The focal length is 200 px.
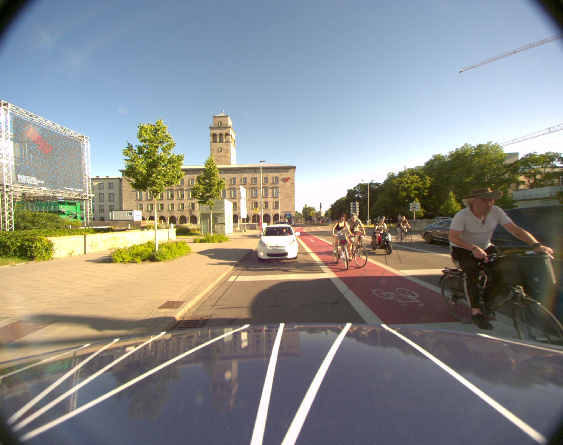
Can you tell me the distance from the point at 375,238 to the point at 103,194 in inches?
3671

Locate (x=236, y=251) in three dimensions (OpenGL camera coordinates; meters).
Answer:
(-2.57, -1.52, -11.05)

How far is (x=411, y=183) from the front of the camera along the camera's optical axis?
63.2 metres

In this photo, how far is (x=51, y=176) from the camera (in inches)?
544

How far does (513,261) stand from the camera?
223cm

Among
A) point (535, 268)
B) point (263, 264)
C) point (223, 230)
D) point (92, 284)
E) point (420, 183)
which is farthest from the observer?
point (420, 183)

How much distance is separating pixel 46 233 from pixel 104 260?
8.30 meters

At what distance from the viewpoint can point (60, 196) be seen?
16.7m

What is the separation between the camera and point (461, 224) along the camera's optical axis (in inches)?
99.5

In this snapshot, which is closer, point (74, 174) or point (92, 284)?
point (92, 284)

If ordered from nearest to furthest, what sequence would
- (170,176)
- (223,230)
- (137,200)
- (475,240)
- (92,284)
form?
(475,240) < (92,284) < (170,176) < (223,230) < (137,200)

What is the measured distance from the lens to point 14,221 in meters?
11.8

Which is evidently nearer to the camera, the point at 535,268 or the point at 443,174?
the point at 535,268

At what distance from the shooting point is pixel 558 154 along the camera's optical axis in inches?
2145

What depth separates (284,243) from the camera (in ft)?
27.1

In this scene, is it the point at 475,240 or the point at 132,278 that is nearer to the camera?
the point at 475,240

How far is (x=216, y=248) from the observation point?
41.3 feet

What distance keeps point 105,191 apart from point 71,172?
73.3 meters

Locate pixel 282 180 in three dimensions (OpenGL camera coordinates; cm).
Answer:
(3, 1494, -6721)

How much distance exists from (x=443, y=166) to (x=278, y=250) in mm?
85510

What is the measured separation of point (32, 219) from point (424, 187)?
7626 centimetres

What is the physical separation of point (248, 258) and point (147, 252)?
4.08 m

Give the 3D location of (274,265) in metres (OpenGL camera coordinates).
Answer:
(-0.31, -1.59, -7.66)
